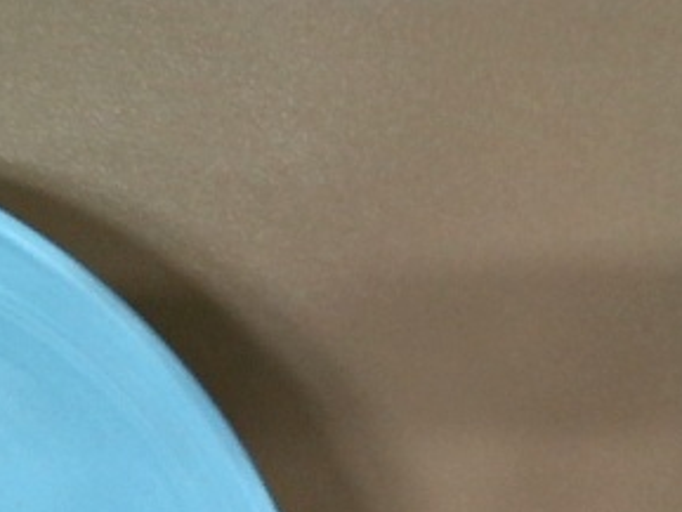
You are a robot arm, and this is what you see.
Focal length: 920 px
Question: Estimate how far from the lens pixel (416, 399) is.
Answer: 16.0 centimeters or so.

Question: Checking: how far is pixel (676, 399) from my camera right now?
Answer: 15.4 centimeters, roughly.

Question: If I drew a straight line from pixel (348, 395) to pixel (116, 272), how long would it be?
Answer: Around 4.6 centimeters.

